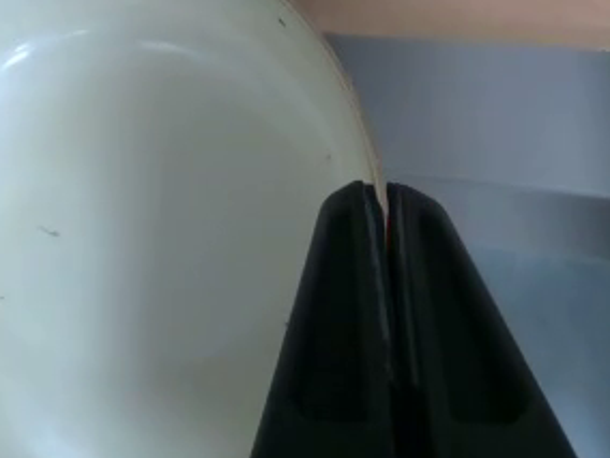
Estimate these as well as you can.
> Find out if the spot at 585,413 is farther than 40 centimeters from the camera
yep
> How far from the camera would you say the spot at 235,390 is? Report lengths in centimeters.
about 15.4 centimeters
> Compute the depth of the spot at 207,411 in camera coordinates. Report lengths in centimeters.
about 15.6 centimeters
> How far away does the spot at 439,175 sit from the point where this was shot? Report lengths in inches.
about 22.9 inches
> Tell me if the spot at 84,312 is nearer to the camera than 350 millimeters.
yep
